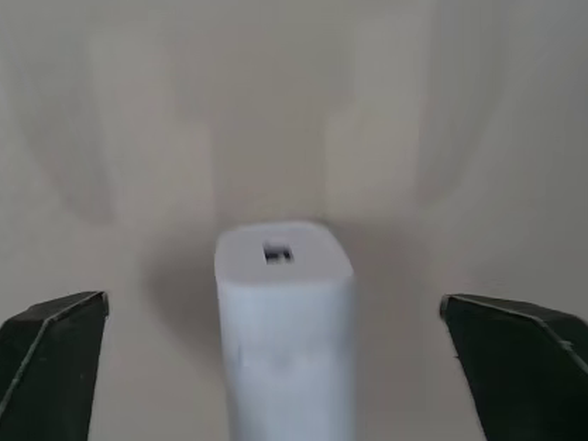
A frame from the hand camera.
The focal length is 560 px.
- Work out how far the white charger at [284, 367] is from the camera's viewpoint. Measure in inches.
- 3.7 in
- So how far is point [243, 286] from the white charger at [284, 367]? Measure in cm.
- 1.5 cm
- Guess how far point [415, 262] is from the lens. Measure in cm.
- 12.7 cm
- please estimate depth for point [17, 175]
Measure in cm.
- 11.1 cm
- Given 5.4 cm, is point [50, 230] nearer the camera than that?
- Nope
